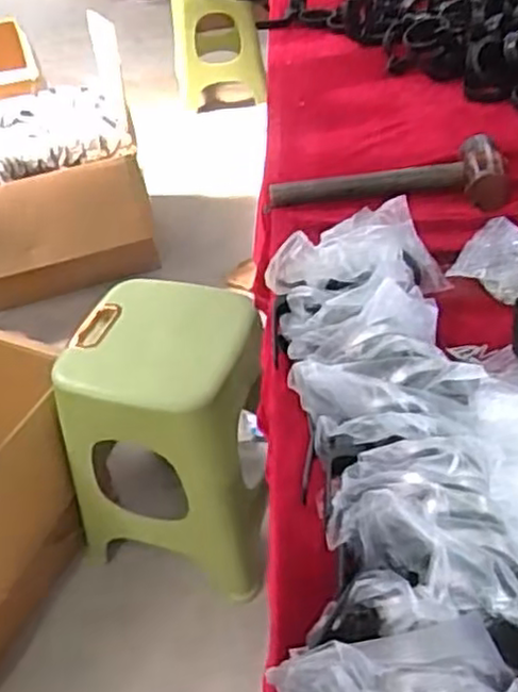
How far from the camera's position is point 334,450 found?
1.885ft

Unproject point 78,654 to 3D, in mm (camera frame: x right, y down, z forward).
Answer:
(-306, 521, 1280)

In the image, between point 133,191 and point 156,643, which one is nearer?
point 156,643

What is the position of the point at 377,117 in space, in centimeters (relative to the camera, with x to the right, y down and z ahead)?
(18.5, -35.7, 114.5)

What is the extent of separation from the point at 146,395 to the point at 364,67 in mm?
692

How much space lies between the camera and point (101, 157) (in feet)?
6.25

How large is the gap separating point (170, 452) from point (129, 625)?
0.34 m

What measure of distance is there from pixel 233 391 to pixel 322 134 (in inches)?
16.34

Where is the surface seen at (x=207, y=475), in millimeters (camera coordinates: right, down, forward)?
(-85, 213, 1238)

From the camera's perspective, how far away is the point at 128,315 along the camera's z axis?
126.2cm

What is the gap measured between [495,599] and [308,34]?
4.119ft

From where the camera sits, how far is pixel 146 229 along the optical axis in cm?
190.1

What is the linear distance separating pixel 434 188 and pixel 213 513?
0.69 meters

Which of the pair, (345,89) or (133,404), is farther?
(345,89)

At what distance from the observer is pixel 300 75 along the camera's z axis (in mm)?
1330

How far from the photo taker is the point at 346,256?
655 millimetres

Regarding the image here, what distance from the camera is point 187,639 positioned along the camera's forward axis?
128.8 centimetres

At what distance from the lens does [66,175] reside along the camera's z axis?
1.89 m

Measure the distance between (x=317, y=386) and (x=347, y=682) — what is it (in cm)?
24.4

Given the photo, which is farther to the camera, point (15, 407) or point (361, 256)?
point (15, 407)

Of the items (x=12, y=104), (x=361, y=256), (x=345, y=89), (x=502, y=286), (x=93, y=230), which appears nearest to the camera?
(x=361, y=256)

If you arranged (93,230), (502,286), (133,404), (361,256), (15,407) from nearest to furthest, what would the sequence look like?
(361,256)
(502,286)
(133,404)
(15,407)
(93,230)

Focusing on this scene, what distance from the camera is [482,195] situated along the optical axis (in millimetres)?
892
